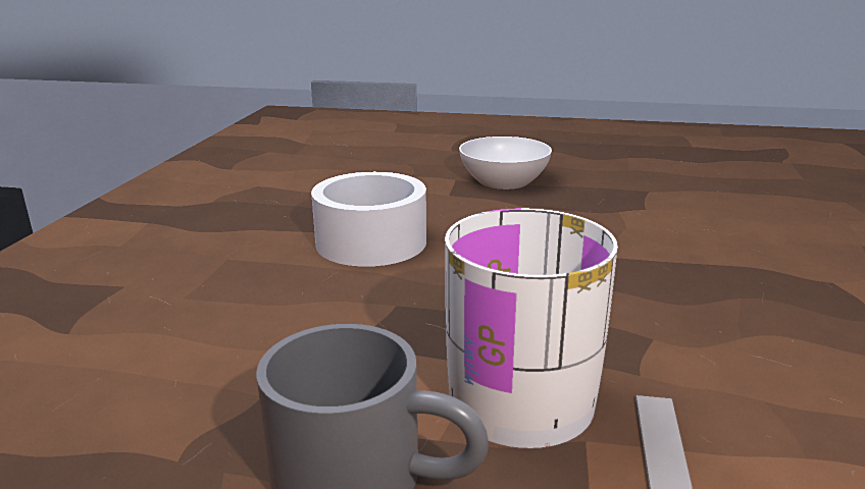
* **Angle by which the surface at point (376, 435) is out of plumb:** 0°
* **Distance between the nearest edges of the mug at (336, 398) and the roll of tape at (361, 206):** 20 cm
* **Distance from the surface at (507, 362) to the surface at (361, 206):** 24 cm
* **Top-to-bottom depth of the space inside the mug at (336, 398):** 6 cm
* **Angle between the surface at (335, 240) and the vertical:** 0°
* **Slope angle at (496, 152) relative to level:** 61°
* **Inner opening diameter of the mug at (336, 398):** 6 cm
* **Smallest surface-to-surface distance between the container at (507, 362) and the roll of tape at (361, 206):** 16 cm
